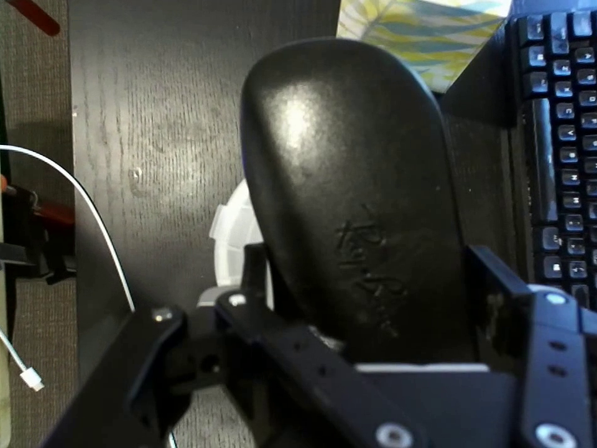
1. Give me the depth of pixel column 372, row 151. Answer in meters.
Approximately 0.142 meters
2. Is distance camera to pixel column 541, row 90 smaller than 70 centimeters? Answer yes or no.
Yes
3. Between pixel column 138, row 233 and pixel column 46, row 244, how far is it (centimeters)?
Approximately 12.6 centimeters
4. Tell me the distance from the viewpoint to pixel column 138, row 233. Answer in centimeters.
Approximately 42.2 centimeters
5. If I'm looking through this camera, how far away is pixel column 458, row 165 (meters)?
Approximately 0.423 meters
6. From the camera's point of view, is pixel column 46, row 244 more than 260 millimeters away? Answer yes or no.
Yes
